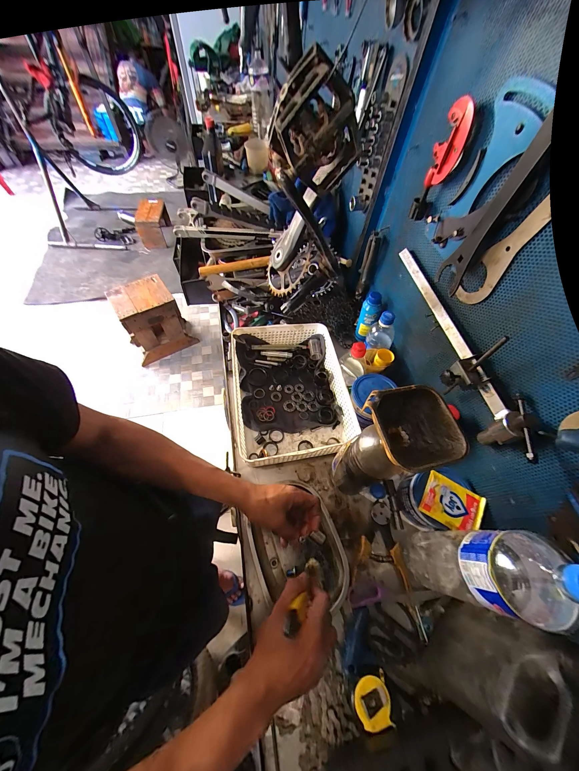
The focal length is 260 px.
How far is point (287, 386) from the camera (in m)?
0.555
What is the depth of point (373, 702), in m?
0.365
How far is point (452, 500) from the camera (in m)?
0.443
